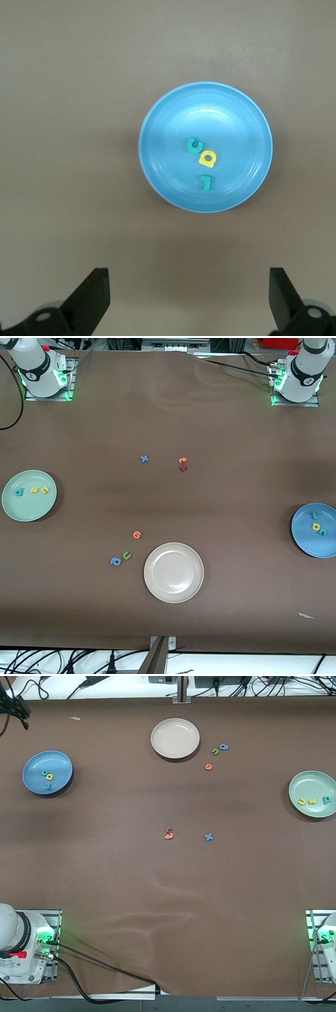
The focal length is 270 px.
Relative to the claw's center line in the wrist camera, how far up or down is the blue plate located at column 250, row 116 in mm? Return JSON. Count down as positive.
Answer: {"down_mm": -122}
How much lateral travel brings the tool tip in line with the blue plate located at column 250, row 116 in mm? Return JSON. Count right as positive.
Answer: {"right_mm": 75}
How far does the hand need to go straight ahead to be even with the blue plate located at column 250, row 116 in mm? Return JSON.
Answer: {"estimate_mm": 251}
